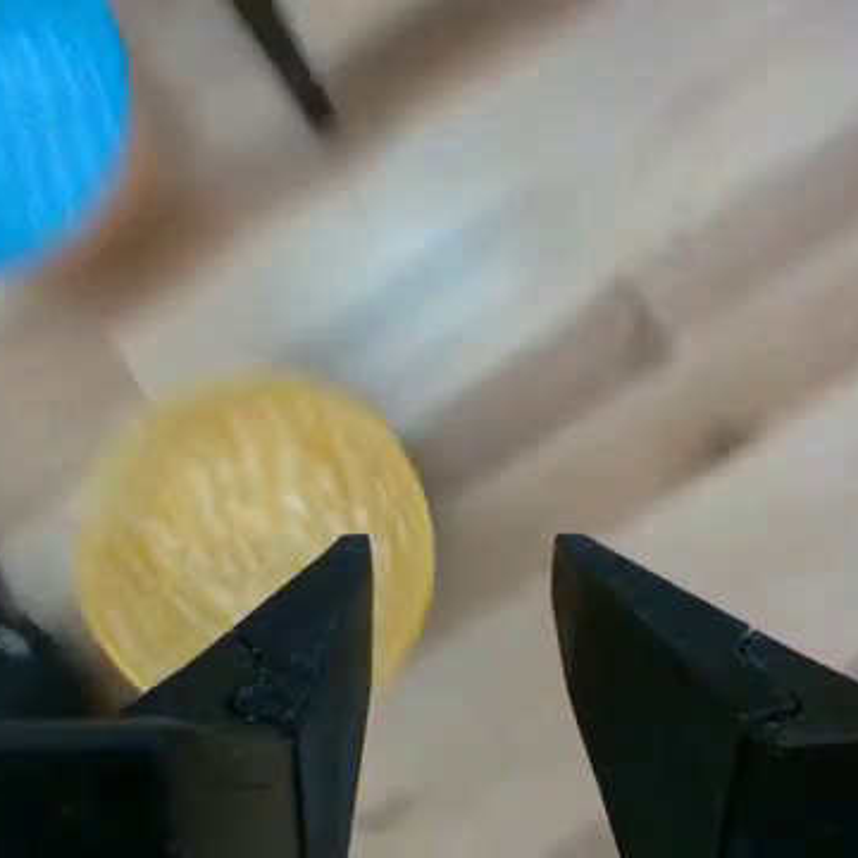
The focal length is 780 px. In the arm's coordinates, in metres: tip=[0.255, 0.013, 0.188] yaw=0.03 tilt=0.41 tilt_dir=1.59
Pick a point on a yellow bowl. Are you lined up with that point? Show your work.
Yellow bowl: pixel (232, 511)
Going straight down, the gripper lands at: (425, 521)
Offset right in the image ≈ -0.072 m
Offset up in the image ≈ 0.002 m
Image right, in the arm's axes = (cos(yaw), sin(yaw)) = (cos(0.03), sin(0.03)) = (1.000, 0.030)
Image up, in the arm's axes = (-sin(yaw), cos(yaw)) = (-0.030, 1.000)
Move = offset right × image right + offset up × image up = -0.072 × (1.000, 0.030) + 0.002 × (-0.030, 1.000) = (-0.072, 0.000) m
Goal = tip + move = (0.255, 0.013) + (-0.072, 0.000) = (0.183, 0.013) m
Distance to move = √((-0.072)² + 0.000²) = 0.072 m
Lined up (within 0.02 m)? 0.072 ≥ 0.02, so no
